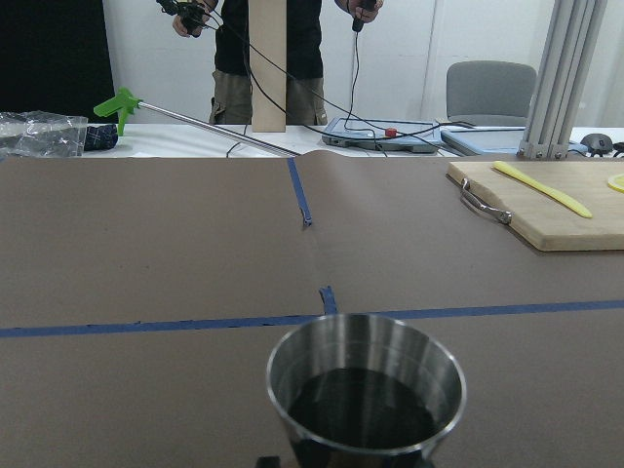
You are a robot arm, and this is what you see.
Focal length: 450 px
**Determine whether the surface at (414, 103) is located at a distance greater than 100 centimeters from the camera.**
yep

